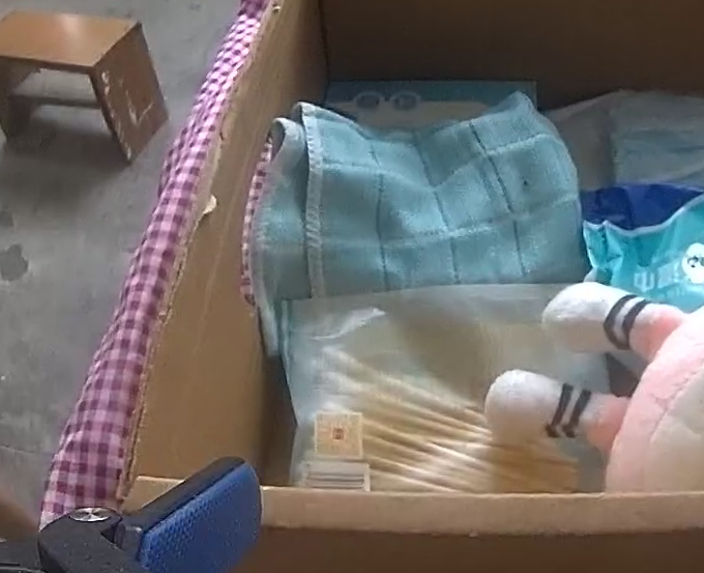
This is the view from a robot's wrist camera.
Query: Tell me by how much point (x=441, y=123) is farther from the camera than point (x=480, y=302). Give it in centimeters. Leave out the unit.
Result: 4.5
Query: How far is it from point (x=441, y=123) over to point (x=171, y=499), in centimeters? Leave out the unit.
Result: 25.8
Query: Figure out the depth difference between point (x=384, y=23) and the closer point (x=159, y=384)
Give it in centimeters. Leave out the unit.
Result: 17.3
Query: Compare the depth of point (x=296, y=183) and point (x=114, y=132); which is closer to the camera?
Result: point (x=296, y=183)
